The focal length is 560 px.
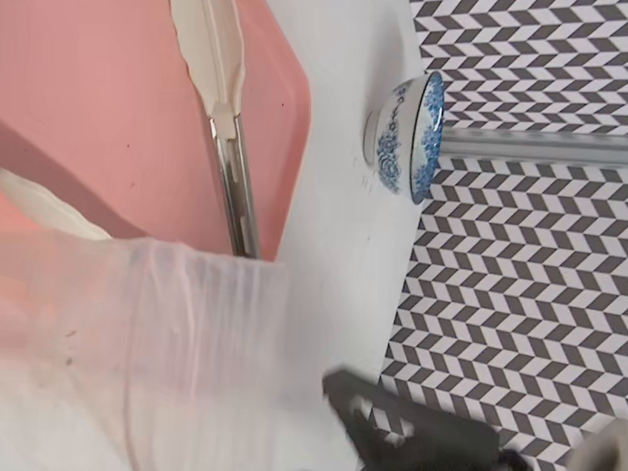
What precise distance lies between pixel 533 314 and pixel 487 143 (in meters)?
0.238

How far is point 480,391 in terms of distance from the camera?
0.855m

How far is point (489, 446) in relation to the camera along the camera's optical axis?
0.278m

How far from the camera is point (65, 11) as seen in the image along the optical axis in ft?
0.744

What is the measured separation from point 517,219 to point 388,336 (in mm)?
240

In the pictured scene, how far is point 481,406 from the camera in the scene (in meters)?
0.850

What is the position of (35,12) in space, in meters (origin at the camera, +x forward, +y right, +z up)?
(0.211, -0.111, 0.084)

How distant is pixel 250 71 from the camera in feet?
1.268

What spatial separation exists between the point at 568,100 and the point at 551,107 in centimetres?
2.4

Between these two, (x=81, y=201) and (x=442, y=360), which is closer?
(x=81, y=201)

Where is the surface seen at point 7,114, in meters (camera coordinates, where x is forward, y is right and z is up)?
(0.202, -0.119, 0.045)

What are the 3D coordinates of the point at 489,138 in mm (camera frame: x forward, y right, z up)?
(917, 241, 129)

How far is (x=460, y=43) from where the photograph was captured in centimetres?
75.2

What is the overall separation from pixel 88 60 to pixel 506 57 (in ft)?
2.042

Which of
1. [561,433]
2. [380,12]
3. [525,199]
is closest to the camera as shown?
[380,12]

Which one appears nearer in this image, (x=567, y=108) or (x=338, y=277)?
(x=338, y=277)

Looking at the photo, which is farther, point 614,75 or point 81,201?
point 614,75

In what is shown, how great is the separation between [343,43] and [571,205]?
0.485 metres

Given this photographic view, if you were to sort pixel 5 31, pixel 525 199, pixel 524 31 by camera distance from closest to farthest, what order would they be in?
pixel 5 31, pixel 524 31, pixel 525 199

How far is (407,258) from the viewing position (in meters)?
0.906

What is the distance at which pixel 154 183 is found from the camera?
0.303 meters

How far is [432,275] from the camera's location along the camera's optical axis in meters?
0.910

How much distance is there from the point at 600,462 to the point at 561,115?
701mm
